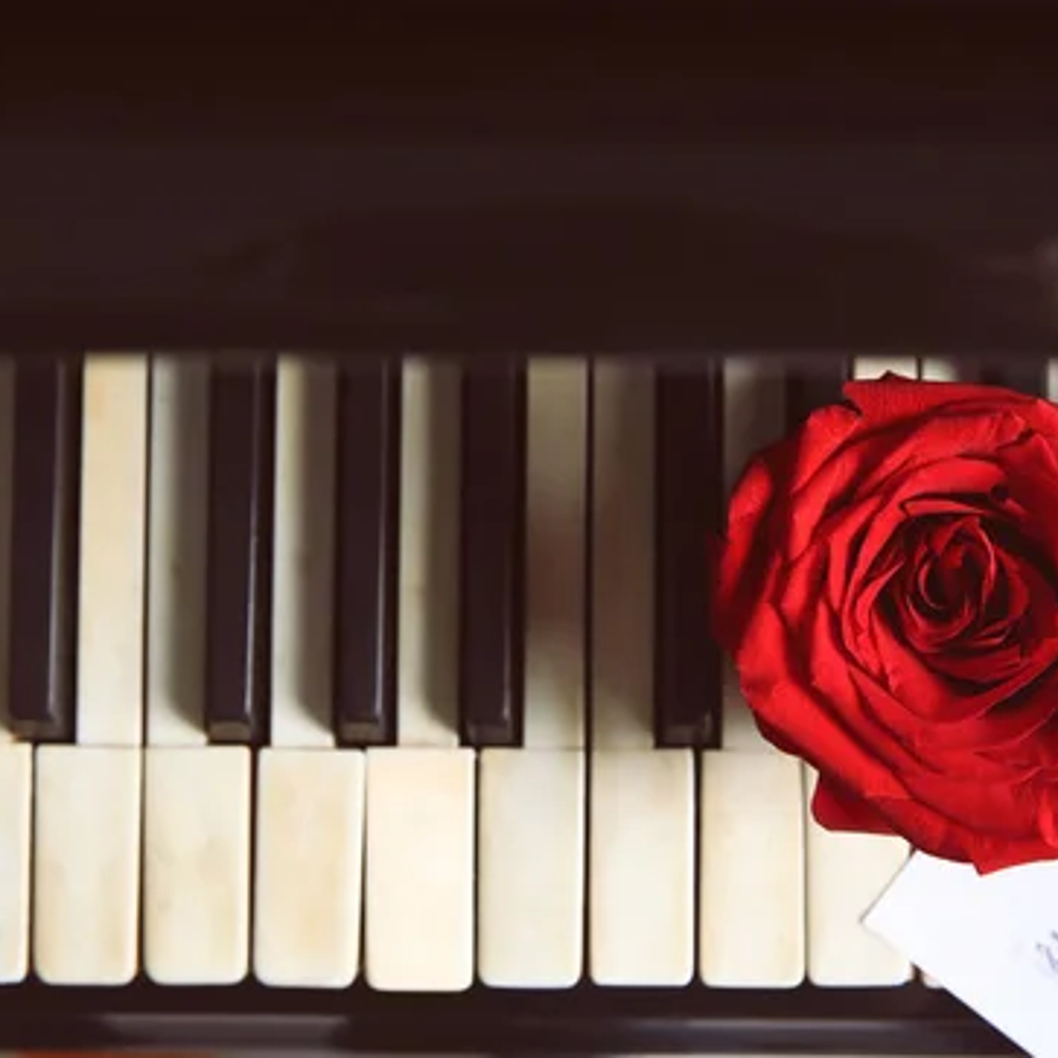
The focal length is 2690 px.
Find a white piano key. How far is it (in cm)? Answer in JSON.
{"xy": [549, 721], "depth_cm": 59.2}
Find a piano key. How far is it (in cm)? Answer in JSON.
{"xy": [429, 721], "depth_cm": 59.1}
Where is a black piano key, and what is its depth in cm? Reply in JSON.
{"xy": [45, 546], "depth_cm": 57.8}
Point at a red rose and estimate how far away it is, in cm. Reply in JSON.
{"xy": [989, 622], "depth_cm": 50.3}
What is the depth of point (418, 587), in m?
0.584
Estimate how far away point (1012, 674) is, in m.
0.498
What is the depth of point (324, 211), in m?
0.442
